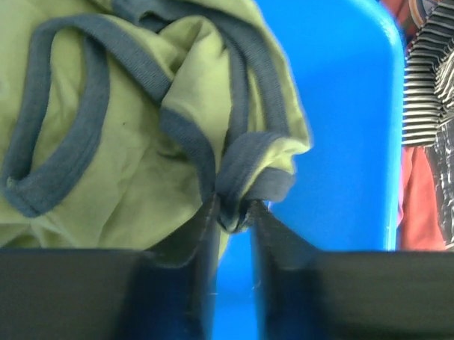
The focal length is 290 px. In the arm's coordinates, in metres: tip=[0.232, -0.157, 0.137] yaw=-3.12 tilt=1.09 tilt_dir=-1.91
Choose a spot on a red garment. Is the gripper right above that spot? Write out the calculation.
Red garment: pixel (408, 0)
Going straight down, the gripper lands at: (236, 201)
Gap right in the image ~ 0.294 m
Gap up in the image ~ 0.261 m
Image right, in the arm's axes = (cos(yaw), sin(yaw)) = (cos(-3.12), sin(-3.12)) = (-1.000, -0.022)
Image up, in the arm's axes = (-sin(yaw), cos(yaw)) = (0.022, -1.000)
Move = gap right * image right + gap up * image up = 0.294 * (-1.000, -0.022) + 0.261 * (0.022, -1.000) = (-0.288, -0.267) m
Goal = tip + move = (0.232, -0.157) + (-0.288, -0.267) = (-0.056, -0.424) m
Length of the move = sqrt((-0.288)**2 + (-0.267)**2) = 0.393 m
Lined up (within 0.02 m)? 0.393 >= 0.02, so no
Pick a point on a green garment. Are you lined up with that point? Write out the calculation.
Green garment: pixel (110, 172)
Going straight down, the gripper lands at: (236, 201)
Gap right in the image ~ -0.054 m
Gap up in the image ~ 0.014 m
Image right, in the arm's axes = (cos(yaw), sin(yaw)) = (cos(-3.12), sin(-3.12)) = (-1.000, -0.022)
Image up, in the arm's axes = (-sin(yaw), cos(yaw)) = (0.022, -1.000)
Move = gap right * image right + gap up * image up = -0.054 * (-1.000, -0.022) + 0.014 * (0.022, -1.000) = (0.054, -0.013) m
Goal = tip + move = (0.232, -0.157) + (0.054, -0.013) = (0.286, -0.170) m
Length of the move = sqrt(0.054**2 + (-0.013)**2) = 0.056 m
Lined up (within 0.02 m)? 0.056 >= 0.02, so no
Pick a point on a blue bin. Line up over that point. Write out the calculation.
Blue bin: pixel (339, 39)
Going straight down, the gripper lands at: (236, 201)
Gap right in the image ~ 0.136 m
Gap up in the image ~ 0.149 m
Image right, in the arm's axes = (cos(yaw), sin(yaw)) = (cos(-3.12), sin(-3.12)) = (-1.000, -0.022)
Image up, in the arm's axes = (-sin(yaw), cos(yaw)) = (0.022, -1.000)
Move = gap right * image right + gap up * image up = 0.136 * (-1.000, -0.022) + 0.149 * (0.022, -1.000) = (-0.133, -0.152) m
Goal = tip + move = (0.232, -0.157) + (-0.133, -0.152) = (0.099, -0.309) m
Length of the move = sqrt((-0.133)**2 + (-0.152)**2) = 0.202 m
Lined up to begin with (within 0.02 m)? 0.202 >= 0.02, so no
